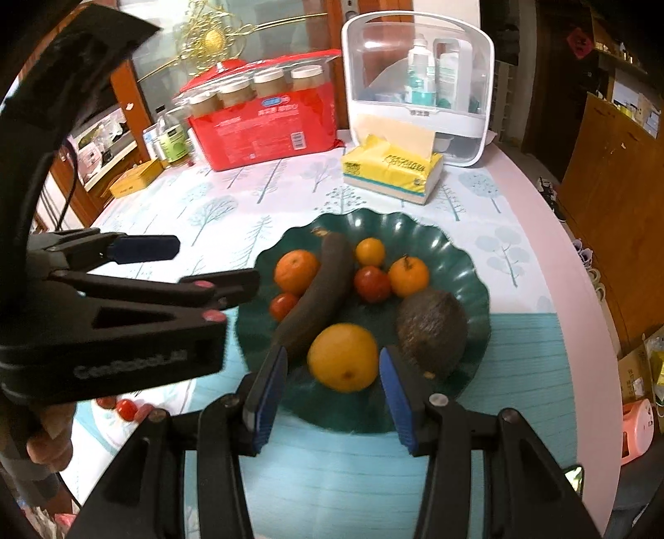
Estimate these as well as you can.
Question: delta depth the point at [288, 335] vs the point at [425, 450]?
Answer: 13.7 centimeters

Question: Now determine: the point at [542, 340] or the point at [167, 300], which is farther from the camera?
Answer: the point at [542, 340]

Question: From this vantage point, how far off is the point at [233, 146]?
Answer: 42.2 centimeters

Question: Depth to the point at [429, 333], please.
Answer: 16.6 centimeters

